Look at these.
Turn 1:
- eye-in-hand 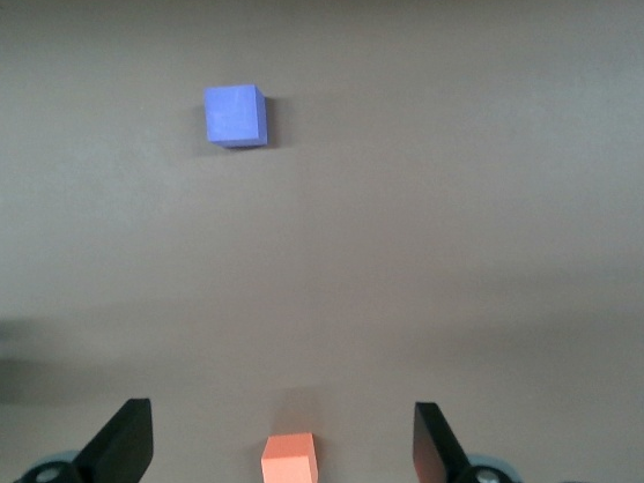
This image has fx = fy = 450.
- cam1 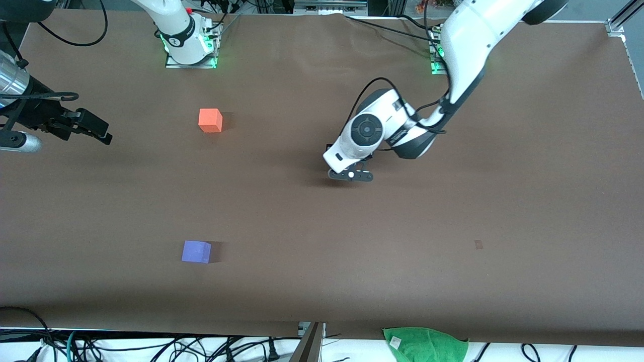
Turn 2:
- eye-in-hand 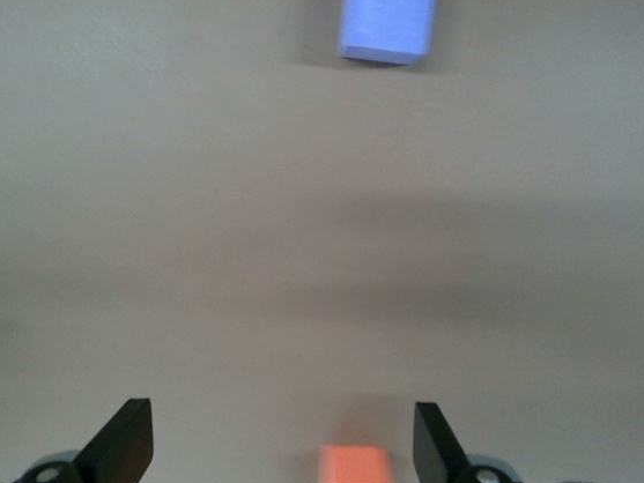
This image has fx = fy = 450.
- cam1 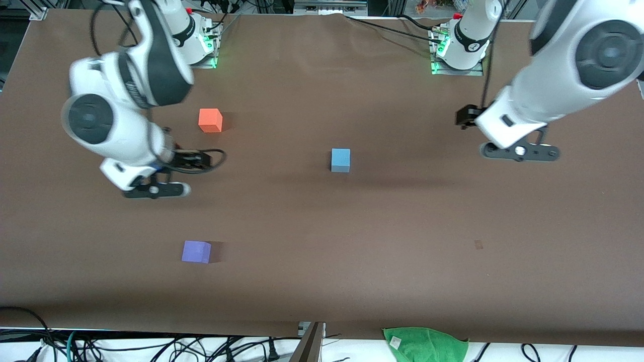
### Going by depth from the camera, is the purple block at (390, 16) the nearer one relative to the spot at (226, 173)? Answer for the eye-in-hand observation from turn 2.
yes

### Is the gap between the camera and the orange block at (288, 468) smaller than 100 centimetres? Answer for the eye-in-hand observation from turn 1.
yes

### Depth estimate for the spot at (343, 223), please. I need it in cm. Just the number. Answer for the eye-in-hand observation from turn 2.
41.5

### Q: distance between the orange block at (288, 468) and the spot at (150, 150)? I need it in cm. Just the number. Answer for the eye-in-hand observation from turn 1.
43.9

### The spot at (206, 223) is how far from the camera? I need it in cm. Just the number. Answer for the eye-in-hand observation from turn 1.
58.1

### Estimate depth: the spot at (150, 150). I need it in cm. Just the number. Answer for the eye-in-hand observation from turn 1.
57.4

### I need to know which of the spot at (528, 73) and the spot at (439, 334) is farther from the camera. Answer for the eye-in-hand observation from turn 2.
spot at (439, 334)

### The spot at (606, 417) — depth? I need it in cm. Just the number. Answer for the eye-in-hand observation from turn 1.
58.4

